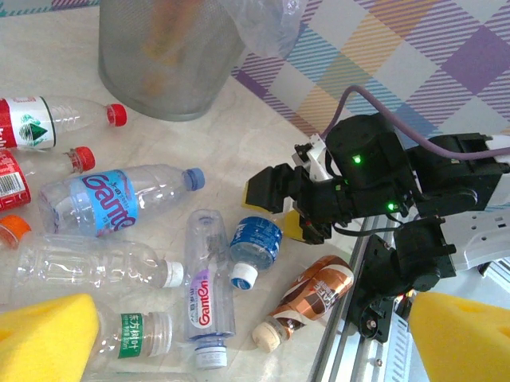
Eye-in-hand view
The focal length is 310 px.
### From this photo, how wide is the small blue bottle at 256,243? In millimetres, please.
The width of the small blue bottle at 256,243 is 57mm.

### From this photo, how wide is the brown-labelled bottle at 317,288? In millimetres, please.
The width of the brown-labelled bottle at 317,288 is 48mm.

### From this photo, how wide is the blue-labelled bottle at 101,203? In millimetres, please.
The width of the blue-labelled bottle at 101,203 is 65mm.

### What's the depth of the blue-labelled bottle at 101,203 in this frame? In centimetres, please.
In this image, the depth of the blue-labelled bottle at 101,203 is roughly 32.6cm.

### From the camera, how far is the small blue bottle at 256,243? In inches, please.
The small blue bottle at 256,243 sits 15.2in from the camera.

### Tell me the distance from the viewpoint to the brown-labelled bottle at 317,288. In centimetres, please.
The brown-labelled bottle at 317,288 is at a depth of 40.3cm.

